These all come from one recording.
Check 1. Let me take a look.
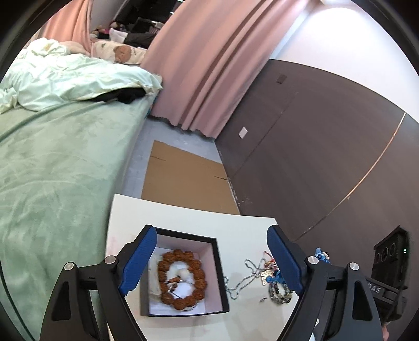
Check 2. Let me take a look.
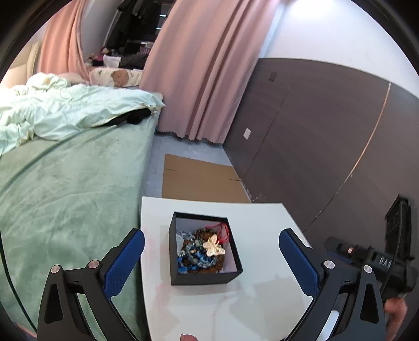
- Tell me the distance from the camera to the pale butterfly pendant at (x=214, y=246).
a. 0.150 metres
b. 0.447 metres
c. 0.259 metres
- c
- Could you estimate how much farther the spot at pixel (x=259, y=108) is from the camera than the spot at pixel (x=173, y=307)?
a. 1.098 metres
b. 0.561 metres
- a
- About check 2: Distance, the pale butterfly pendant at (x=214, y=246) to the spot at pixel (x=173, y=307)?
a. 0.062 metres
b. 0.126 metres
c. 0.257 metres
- b
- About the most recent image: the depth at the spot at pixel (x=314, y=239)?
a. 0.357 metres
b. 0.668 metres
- b
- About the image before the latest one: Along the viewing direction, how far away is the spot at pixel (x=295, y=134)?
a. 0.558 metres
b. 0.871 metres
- b
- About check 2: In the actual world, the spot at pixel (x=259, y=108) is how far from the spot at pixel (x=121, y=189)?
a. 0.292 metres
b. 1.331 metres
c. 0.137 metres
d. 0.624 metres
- b
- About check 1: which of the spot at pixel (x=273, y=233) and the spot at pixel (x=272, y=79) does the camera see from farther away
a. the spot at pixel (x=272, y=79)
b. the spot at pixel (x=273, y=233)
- a
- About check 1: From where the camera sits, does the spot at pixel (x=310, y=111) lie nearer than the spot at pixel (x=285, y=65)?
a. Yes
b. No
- a
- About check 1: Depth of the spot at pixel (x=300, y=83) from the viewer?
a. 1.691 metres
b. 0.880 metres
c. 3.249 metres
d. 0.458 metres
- b
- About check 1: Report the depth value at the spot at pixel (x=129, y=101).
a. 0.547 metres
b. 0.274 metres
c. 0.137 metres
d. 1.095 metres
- a
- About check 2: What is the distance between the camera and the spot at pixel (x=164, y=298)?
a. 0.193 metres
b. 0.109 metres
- a
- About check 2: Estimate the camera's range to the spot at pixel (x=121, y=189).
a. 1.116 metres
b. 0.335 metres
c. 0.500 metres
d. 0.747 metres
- b
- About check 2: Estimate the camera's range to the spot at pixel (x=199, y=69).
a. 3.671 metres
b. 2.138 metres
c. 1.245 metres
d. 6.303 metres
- c
